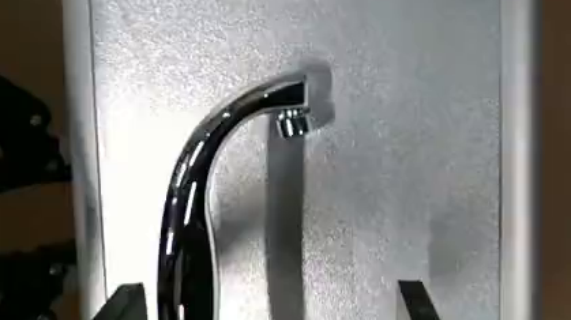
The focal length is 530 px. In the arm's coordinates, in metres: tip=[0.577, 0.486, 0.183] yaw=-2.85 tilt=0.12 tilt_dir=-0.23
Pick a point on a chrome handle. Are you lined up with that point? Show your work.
Chrome handle: at (191, 243)
Going straight down, the gripper lands at: (285, 269)
Offset right in the picture ~ -0.022 m
Offset up in the picture ~ 0.017 m
Picture right, in the arm's axes = (cos(yaw), sin(yaw)) = (cos(-2.85), sin(-2.85)) = (-0.958, -0.287)
Picture up, in the arm's axes = (-sin(yaw), cos(yaw)) = (0.287, -0.958)
Move = offset right * picture right + offset up * picture up = -0.022 * (-0.958, -0.287) + 0.017 * (0.287, -0.958) = (0.026, -0.010) m
Target = tip + move = (0.577, 0.486) + (0.026, -0.010) = (0.603, 0.476) m
Length of the move = sqrt(0.026**2 + (-0.010)**2) = 0.028 m
Lined up (within 0.02 m)? 0.028 >= 0.02, so no
